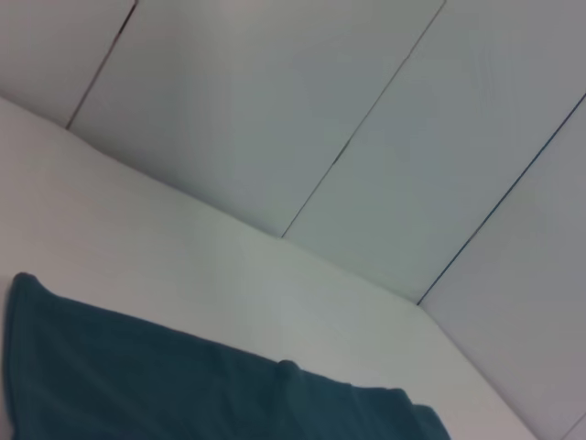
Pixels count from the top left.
**Question:** Estimate the distance between the camera and the pale panelled wall @ (366, 137).
1) 21.6in 2) 37.4in 3) 64.8in
**Answer:** 2)

**Question:** Compute the depth of the surface at (280, 183) in camera coordinates.
1) 74.3in 2) 9.1in 3) 37.0in 4) 18.4in
**Answer:** 3)

**Question:** what depth is the surface at (145, 320) at
1) 12.0in 2) 4.5in 3) 19.4in 4) 7.4in
**Answer:** 3)

**Question:** Tell me the distance from the viewpoint to the surface at (238, 53).
1) 32.3in 2) 21.2in 3) 49.2in 4) 13.9in
**Answer:** 1)

**Question:** What is the range offset of the surface at (409, 36) behind the surface at (54, 230)?
1) 7.7in 2) 13.6in
**Answer:** 2)

**Question:** depth from camera for the surface at (212, 176)
1) 22.6in 2) 35.2in
**Answer:** 2)

**Question:** How far is the pale panelled wall @ (366, 137) away from the surface at (409, 36)?
1) 6.8in 2) 1.5in 3) 3.2in
**Answer:** 1)

**Question:** What's the distance from my viewpoint to the surface at (157, 93)?
1) 8.5in 2) 32.0in 3) 16.4in
**Answer:** 2)

